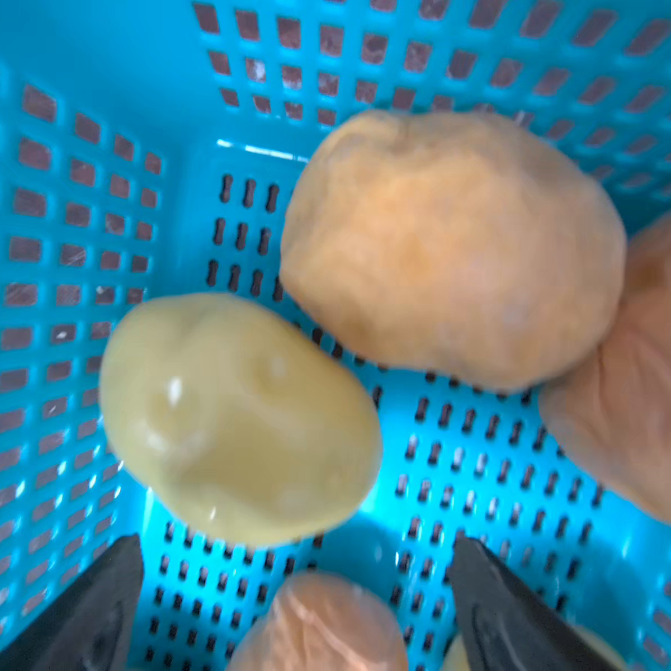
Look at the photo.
Question: How distant is the pale potato @ (x=235, y=418) from the orange potato @ (x=322, y=621)?
Answer: 8.0 centimetres

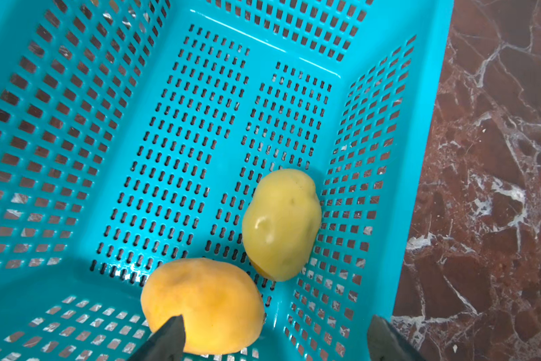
Question: How distant is the orange-yellow oval potato @ (x=204, y=304) from the pale greenish-yellow potato @ (x=281, y=224)?
Answer: 7.6 centimetres

